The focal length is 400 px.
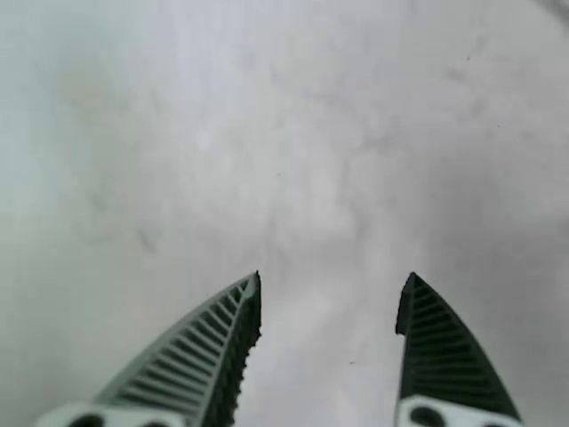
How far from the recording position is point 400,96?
13.4 cm

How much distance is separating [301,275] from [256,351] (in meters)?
0.033

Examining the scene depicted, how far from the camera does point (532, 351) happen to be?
5.29 inches

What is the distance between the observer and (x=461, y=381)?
3.38 inches

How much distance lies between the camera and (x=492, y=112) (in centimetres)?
13.1

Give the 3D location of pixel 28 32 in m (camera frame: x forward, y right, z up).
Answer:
(0.151, -0.092, 0.066)

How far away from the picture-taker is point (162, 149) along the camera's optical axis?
5.78 inches

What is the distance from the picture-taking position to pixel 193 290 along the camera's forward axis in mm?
149

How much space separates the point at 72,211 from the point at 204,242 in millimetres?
54

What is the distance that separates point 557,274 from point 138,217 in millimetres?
145

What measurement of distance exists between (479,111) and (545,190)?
0.108ft

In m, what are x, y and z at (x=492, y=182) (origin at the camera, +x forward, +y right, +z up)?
(0.132, 0.071, 0.008)

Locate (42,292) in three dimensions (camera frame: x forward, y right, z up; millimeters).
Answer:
(159, -91, -33)

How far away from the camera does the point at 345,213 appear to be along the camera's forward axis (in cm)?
13.9

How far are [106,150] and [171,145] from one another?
26mm

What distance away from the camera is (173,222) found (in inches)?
5.83

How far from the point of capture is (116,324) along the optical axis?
0.155 m

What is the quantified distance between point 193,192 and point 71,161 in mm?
50
